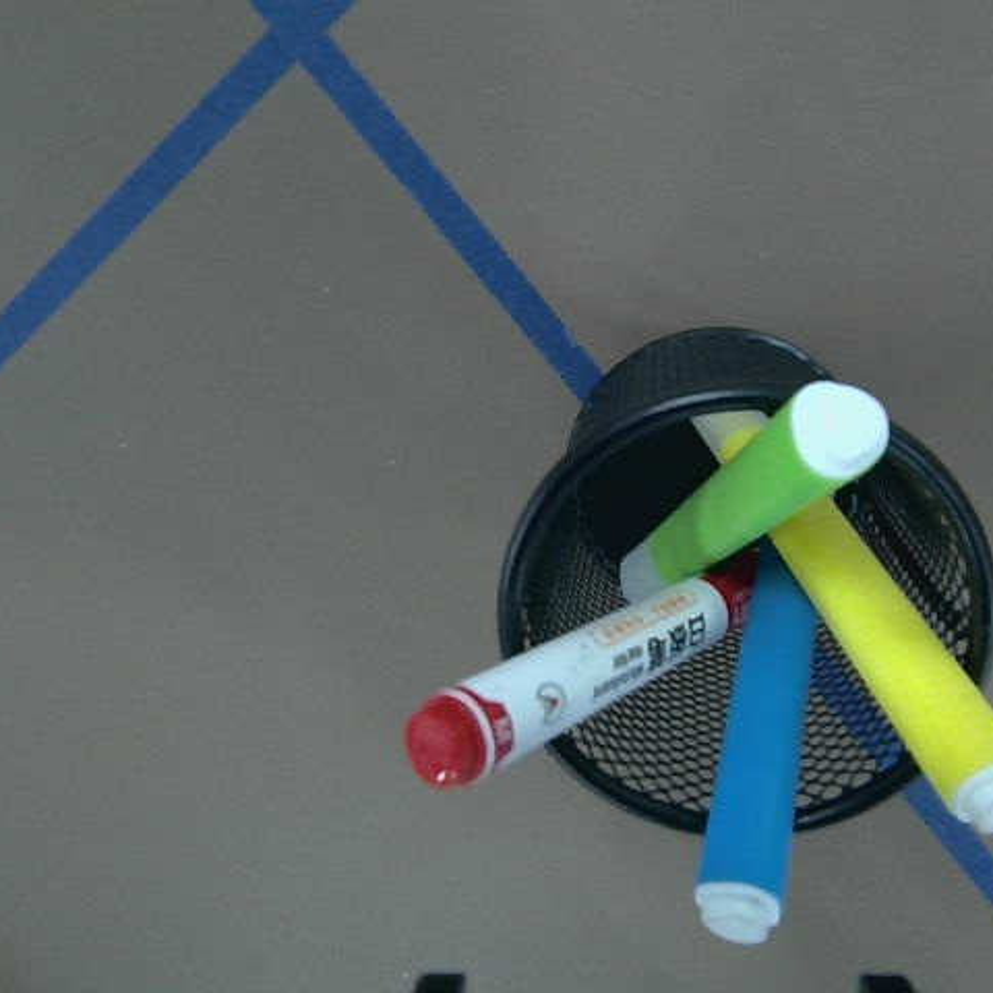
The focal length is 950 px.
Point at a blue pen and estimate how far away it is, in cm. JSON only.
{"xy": [749, 828], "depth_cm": 16.9}
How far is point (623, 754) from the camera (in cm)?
19.8
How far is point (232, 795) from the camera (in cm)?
31.1
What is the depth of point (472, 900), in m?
0.315
